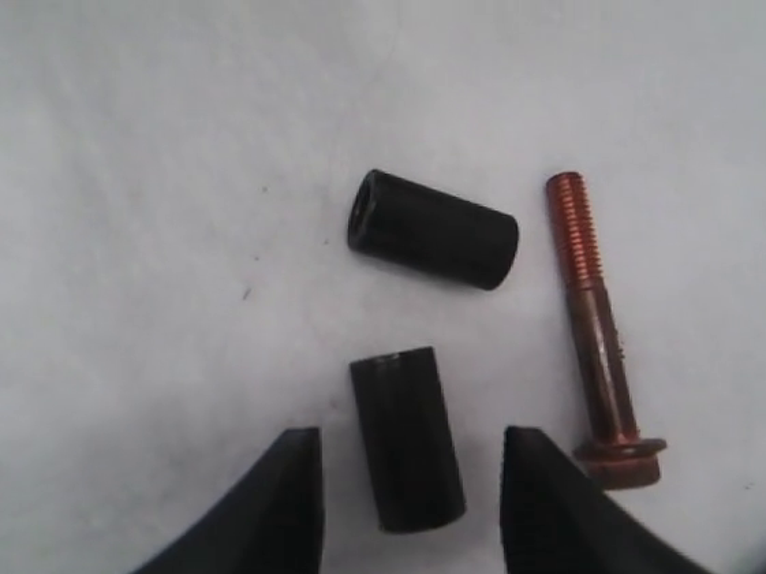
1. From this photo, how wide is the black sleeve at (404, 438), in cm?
That'd be about 1.7 centimetres.
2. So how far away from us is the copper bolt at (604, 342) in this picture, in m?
Roughly 0.149 metres from the viewpoint.
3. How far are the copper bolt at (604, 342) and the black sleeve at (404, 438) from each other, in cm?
It comes to 5.2 centimetres.
